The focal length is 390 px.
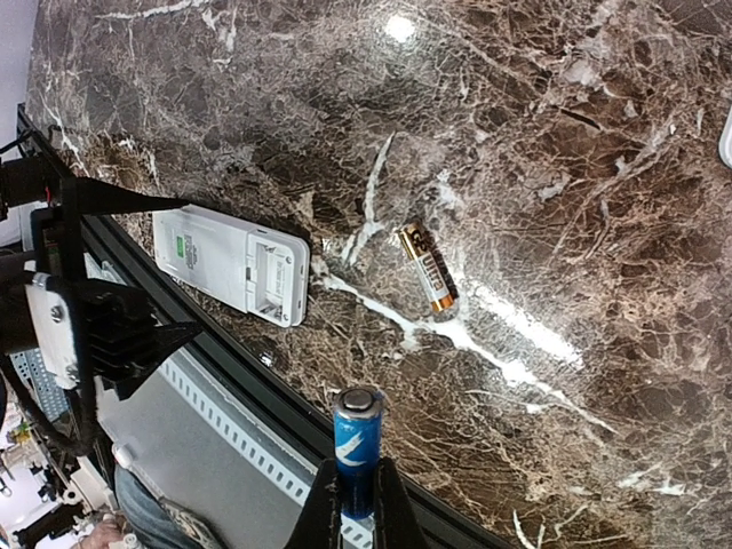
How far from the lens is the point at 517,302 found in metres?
0.168

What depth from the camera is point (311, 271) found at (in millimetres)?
223

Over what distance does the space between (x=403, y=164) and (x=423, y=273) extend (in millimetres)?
52

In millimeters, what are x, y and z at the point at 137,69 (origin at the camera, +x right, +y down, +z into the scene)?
(-176, -167, 254)

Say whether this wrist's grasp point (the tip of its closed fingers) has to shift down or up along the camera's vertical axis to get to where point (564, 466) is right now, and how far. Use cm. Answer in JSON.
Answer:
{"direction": "down", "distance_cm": 5.3}

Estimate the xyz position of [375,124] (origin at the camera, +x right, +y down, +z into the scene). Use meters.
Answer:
(0.010, -0.072, 0.176)

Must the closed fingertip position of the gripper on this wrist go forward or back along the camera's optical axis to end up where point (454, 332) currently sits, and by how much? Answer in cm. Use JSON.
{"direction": "forward", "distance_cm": 9.5}

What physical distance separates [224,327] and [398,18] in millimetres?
235

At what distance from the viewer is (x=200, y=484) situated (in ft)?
1.373

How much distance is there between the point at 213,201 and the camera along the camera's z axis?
0.248m

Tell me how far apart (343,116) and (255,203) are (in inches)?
3.12

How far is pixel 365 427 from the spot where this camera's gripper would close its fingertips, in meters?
0.027

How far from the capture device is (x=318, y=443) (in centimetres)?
27.0

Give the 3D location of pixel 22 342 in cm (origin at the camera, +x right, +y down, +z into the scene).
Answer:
(-17.5, 3.5, 15.2)

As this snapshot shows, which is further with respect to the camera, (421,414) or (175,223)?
(175,223)

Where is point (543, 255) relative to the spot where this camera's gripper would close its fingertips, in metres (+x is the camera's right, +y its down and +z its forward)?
(0.081, -0.060, 0.062)

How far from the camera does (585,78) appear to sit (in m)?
0.124

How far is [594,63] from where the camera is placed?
12.0 cm

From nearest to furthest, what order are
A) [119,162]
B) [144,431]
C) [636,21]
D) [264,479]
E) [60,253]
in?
[636,21], [60,253], [119,162], [264,479], [144,431]

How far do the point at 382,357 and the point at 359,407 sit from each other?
141 mm

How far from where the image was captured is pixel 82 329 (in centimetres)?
12.0

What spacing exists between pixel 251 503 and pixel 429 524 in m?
0.215

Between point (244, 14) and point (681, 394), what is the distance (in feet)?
1.018

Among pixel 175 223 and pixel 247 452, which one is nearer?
pixel 175 223

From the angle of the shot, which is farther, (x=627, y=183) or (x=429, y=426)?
(x=429, y=426)

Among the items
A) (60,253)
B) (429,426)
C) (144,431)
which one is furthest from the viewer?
(144,431)

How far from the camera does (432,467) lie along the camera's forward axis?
22.3 centimetres
